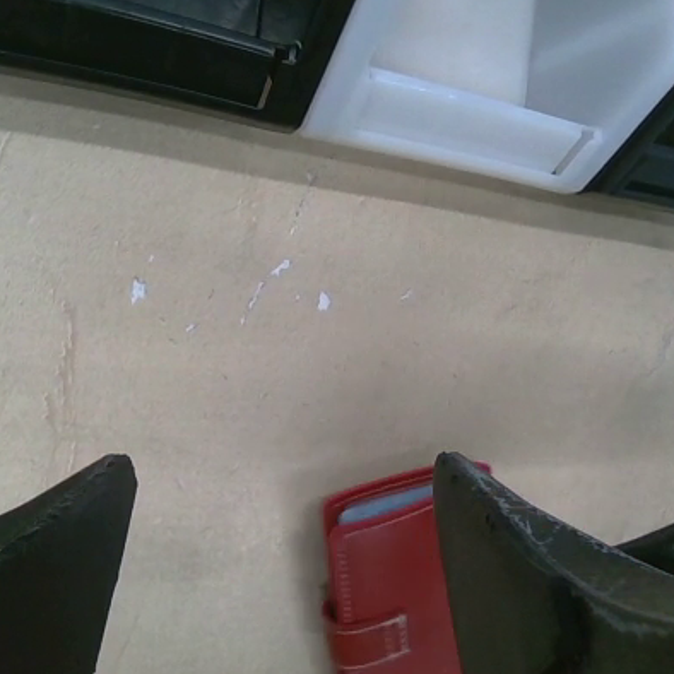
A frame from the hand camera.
does the wallet at [387, 611] fall within 7 centimeters of gripper tips

Nope

